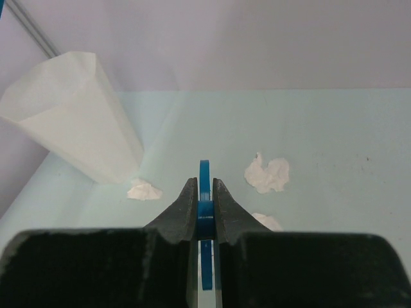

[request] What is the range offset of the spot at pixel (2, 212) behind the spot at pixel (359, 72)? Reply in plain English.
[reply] The depth of the spot at pixel (2, 212) exceeds that of the spot at pixel (359, 72) by 108mm.
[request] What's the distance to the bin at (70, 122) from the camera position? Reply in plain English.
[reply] Seen from the camera, the bin at (70, 122) lies at a depth of 475mm.
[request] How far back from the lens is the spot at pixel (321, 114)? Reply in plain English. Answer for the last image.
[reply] The distance between the camera and the spot at pixel (321, 114) comes out to 650mm.
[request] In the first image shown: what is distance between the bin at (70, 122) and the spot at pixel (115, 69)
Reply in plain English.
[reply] The estimated distance from the spot at pixel (115, 69) to the bin at (70, 122) is 452mm.
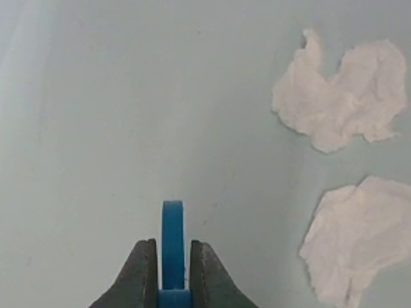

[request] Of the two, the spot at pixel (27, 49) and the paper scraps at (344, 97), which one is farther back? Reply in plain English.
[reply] Checking the spot at pixel (27, 49) against the paper scraps at (344, 97), the farther from the camera turns out to be the spot at pixel (27, 49).
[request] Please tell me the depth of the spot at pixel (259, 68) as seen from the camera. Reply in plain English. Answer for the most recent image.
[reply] Looking through the camera, the spot at pixel (259, 68) is about 474mm away.
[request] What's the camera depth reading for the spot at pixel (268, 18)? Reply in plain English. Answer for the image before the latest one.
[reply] The range from the camera to the spot at pixel (268, 18) is 589mm.
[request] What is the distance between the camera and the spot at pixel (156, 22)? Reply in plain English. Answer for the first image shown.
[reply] The depth at the spot at pixel (156, 22) is 674mm.
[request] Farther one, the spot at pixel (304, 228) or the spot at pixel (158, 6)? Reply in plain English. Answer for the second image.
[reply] Out of the spot at pixel (304, 228) and the spot at pixel (158, 6), the one further from the camera is the spot at pixel (158, 6).
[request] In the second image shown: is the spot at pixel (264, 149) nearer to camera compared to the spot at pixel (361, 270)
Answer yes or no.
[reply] no
